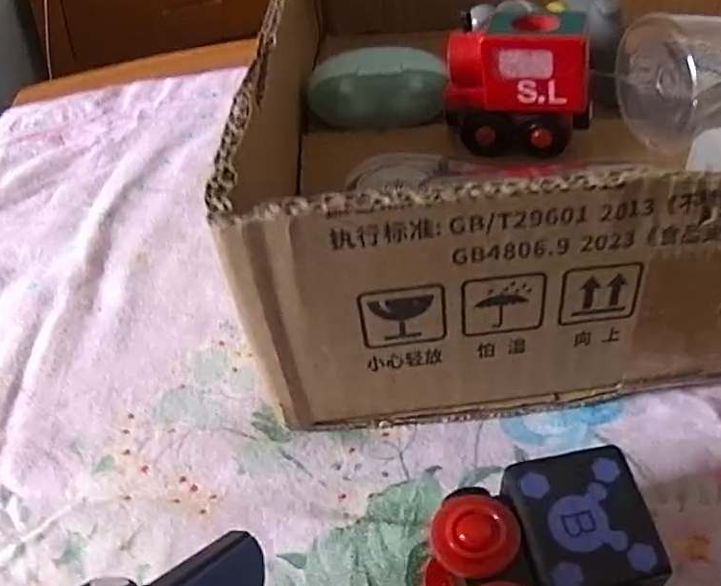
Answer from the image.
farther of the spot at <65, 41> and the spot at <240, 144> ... spot at <65, 41>
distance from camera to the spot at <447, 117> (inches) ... 10.3
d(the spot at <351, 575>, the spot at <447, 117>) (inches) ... 6.6
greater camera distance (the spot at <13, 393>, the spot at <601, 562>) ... spot at <13, 393>
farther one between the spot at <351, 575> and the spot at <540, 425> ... spot at <540, 425>
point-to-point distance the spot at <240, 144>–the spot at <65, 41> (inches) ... 39.1
